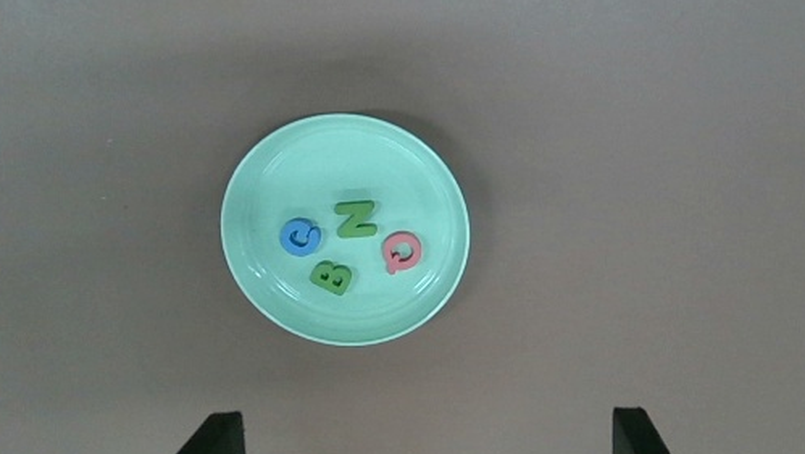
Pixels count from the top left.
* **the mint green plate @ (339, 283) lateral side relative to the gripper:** left
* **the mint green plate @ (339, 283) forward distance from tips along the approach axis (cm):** 36.4
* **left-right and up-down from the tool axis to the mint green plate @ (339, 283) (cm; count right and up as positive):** (-9.7, -5.9)
